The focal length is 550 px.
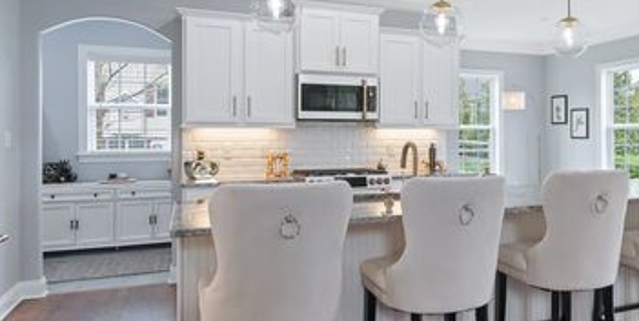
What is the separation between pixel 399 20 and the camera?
546 cm

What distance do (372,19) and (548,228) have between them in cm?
319

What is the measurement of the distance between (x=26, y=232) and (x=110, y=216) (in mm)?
1594

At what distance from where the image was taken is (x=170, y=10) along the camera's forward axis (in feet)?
16.1

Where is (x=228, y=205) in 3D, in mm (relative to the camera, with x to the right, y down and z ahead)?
(-288, 143, 1894)

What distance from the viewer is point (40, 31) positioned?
15.3 ft

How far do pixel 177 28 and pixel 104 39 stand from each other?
201 cm

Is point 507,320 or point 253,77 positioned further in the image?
point 253,77

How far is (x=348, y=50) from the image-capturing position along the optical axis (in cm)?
501

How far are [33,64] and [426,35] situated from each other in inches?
125

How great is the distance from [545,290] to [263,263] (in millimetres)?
1505

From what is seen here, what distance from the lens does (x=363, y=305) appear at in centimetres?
264

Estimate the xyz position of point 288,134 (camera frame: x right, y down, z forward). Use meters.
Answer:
(-0.26, -0.25, 5.20)

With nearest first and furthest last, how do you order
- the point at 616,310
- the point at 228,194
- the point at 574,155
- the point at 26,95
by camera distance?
the point at 228,194 < the point at 616,310 < the point at 26,95 < the point at 574,155

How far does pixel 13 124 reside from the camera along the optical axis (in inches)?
176

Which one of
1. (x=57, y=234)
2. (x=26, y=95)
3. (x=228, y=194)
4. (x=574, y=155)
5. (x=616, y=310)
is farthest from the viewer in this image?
(x=574, y=155)

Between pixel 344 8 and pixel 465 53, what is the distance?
132 inches

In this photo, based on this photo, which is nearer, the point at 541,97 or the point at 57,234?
the point at 57,234

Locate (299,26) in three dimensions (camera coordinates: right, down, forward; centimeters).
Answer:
(-16, -118, 488)

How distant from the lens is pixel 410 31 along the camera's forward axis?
5.22 metres

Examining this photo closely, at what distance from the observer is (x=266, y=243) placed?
193cm

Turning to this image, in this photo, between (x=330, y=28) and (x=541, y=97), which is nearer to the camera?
(x=330, y=28)

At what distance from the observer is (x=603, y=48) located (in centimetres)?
691
